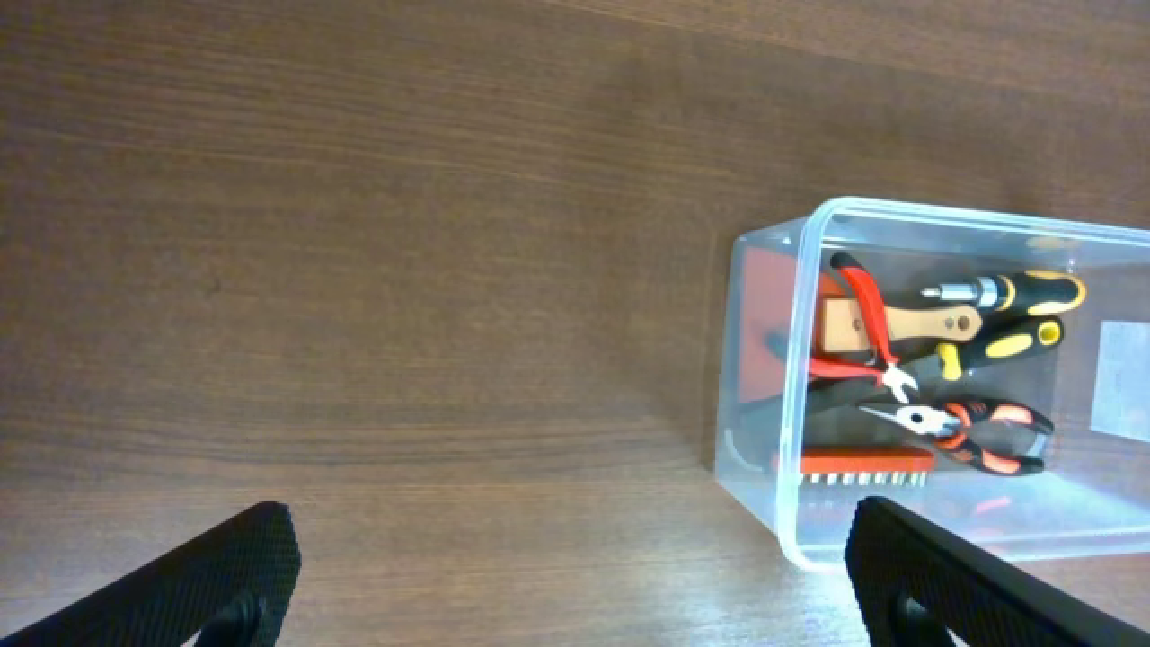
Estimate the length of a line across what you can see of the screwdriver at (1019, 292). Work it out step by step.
Real size ≈ 12.1 cm
Edges: (920, 292), (1086, 292)
Size in the image = 1086 - 920 = 166 px
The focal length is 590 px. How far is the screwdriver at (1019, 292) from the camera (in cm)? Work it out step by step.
Distance = focal length * real size / size in the image = 590 * 12.1 / 166 = 43.0 cm
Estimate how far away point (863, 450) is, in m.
0.395
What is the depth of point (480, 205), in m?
0.335
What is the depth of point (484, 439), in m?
0.344
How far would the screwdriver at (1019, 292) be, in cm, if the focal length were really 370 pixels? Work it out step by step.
Distance = focal length * real size / size in the image = 370 * 12.1 / 166 = 27.0 cm
